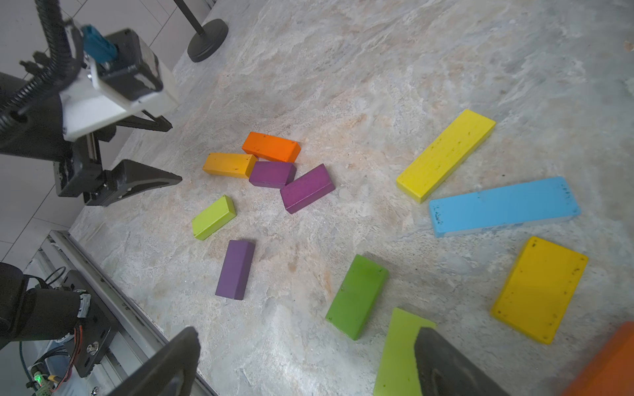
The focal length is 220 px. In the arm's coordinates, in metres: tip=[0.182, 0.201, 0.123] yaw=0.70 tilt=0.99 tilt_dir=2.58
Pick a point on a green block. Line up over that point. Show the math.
Green block: at (351, 307)
Where the gripper would land: (362, 333)
Error right in the image ≈ -0.007 m
Error up in the image ≈ 0.018 m
Image right, in the arm's axes = (cos(yaw), sin(yaw)) = (cos(0.70), sin(0.70)) = (0.765, 0.644)
Image up, in the arm's axes = (-sin(yaw), cos(yaw)) = (-0.644, 0.765)
Move = error right × image right + error up × image up = -0.007 × (0.765, 0.644) + 0.018 × (-0.644, 0.765) = (-0.017, 0.009) m
Target = tip + move = (0.182, 0.201) + (-0.017, 0.009) = (0.165, 0.210) m
Length of the move = √((-0.017)² + 0.009²) = 0.019 m
Lined up before the move (within 0.02 m)? 0.019 < 0.02, so yes
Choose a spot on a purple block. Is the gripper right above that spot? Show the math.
Purple block: at (302, 191)
Where the gripper would land: (362, 333)
Error right in the image ≈ -0.054 m
Error up in the image ≈ 0.133 m
Image right, in the arm's axes = (cos(yaw), sin(yaw)) = (cos(0.70), sin(0.70)) = (0.765, 0.644)
Image up, in the arm's axes = (-sin(yaw), cos(yaw)) = (-0.644, 0.765)
Move = error right × image right + error up × image up = -0.054 × (0.765, 0.644) + 0.133 × (-0.644, 0.765) = (-0.127, 0.067) m
Target = tip + move = (0.182, 0.201) + (-0.127, 0.067) = (0.055, 0.268) m
Length of the move = √((-0.127)² + 0.067²) = 0.144 m
Lined up (within 0.02 m)? 0.144 ≥ 0.02, so no
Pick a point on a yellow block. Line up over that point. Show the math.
Yellow block: at (470, 128)
Where the gripper would land: (362, 333)
Error right in the image ≈ 0.114 m
Error up in the image ≈ 0.157 m
Image right, in the arm's axes = (cos(yaw), sin(yaw)) = (cos(0.70), sin(0.70)) = (0.765, 0.644)
Image up, in the arm's axes = (-sin(yaw), cos(yaw)) = (-0.644, 0.765)
Move = error right × image right + error up × image up = 0.114 × (0.765, 0.644) + 0.157 × (-0.644, 0.765) = (-0.014, 0.194) m
Target = tip + move = (0.182, 0.201) + (-0.014, 0.194) = (0.168, 0.395) m
Length of the move = √((-0.014)² + 0.194²) = 0.195 m
Lined up before the move (within 0.02 m)? 0.195 ≥ 0.02, so no
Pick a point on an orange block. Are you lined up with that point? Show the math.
Orange block: at (269, 147)
Where the gripper would land: (362, 333)
Error right in the image ≈ -0.105 m
Error up in the image ≈ 0.209 m
Image right, in the arm's axes = (cos(yaw), sin(yaw)) = (cos(0.70), sin(0.70)) = (0.765, 0.644)
Image up, in the arm's axes = (-sin(yaw), cos(yaw)) = (-0.644, 0.765)
Move = error right × image right + error up × image up = -0.105 × (0.765, 0.644) + 0.209 × (-0.644, 0.765) = (-0.215, 0.092) m
Target = tip + move = (0.182, 0.201) + (-0.215, 0.092) = (-0.033, 0.293) m
Length of the move = √((-0.215)² + 0.092²) = 0.234 m
Lined up (within 0.02 m)? 0.234 ≥ 0.02, so no
